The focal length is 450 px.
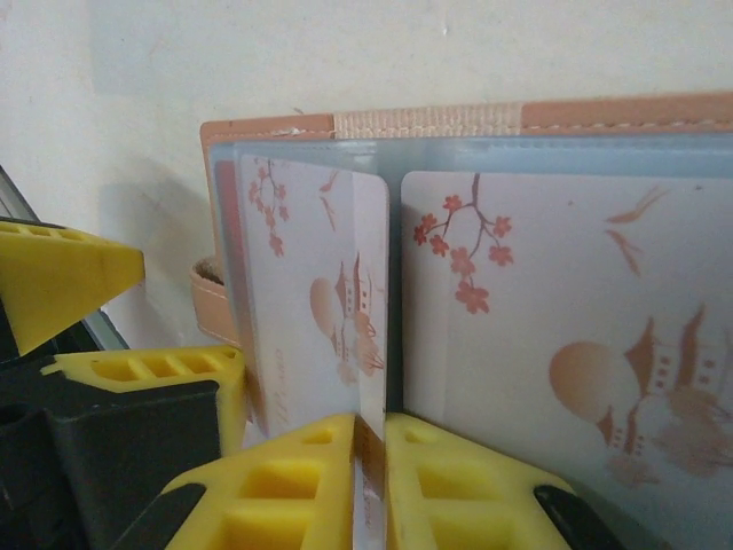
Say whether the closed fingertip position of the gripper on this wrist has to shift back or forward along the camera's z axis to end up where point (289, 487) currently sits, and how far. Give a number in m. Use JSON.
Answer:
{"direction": "back", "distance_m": 0.022}

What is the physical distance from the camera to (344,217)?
9.0cm

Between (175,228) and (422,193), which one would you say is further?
(175,228)

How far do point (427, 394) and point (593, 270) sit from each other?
41mm

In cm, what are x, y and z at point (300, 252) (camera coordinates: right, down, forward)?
(-1.4, -0.5, 10.2)

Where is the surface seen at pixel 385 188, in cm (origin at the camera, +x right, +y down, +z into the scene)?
(0.4, -1.5, 8.1)

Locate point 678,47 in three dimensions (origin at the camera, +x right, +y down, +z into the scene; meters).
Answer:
(0.041, -0.030, 0.058)

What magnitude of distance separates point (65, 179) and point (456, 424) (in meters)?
0.289

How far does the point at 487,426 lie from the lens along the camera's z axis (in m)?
0.082

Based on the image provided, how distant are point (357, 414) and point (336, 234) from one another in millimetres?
39

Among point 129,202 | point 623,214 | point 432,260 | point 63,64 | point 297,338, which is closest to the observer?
point 623,214

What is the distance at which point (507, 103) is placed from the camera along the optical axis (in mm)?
74

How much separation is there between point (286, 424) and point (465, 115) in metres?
0.091

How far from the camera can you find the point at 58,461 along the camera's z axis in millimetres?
95

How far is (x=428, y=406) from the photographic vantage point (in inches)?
3.57

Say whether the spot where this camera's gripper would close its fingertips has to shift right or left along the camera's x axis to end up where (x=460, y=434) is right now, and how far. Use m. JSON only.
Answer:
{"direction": "right", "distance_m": 0.017}

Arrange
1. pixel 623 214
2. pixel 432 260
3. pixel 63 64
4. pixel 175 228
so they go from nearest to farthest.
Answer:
pixel 623 214
pixel 432 260
pixel 175 228
pixel 63 64

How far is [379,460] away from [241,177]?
74mm

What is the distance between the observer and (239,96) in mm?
127

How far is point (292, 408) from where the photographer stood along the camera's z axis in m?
0.119

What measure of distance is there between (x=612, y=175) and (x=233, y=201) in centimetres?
8.9

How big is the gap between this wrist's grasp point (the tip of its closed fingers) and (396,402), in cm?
0.9

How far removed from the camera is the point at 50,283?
18.9 cm

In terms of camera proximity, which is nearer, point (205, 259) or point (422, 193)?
point (422, 193)

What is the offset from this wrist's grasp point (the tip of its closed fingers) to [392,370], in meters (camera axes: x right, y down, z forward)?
(0.004, -0.014, 0.000)

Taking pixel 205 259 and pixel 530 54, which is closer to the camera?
pixel 530 54

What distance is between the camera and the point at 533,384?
0.075 meters
